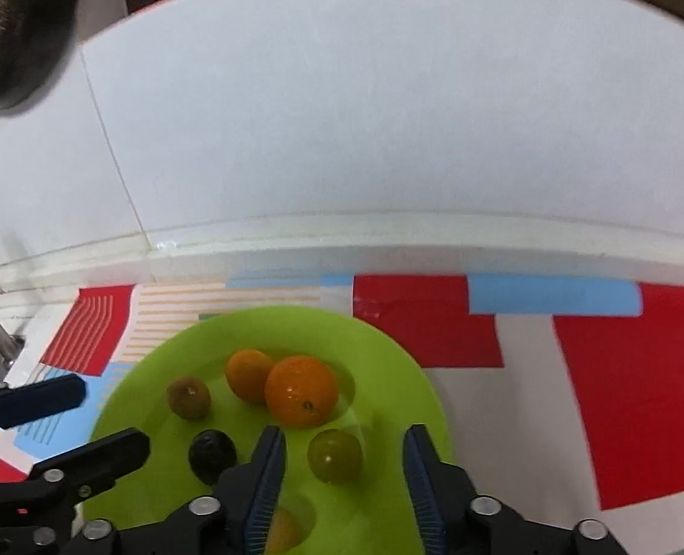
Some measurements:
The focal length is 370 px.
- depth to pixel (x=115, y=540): 55 millimeters.
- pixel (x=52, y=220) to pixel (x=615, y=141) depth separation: 96 millimeters.
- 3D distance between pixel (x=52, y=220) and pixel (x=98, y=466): 316 millimeters.
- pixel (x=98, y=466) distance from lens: 101 millimeters.
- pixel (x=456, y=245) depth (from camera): 263 millimeters.
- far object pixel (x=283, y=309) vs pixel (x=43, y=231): Pixel (x=43, y=231).
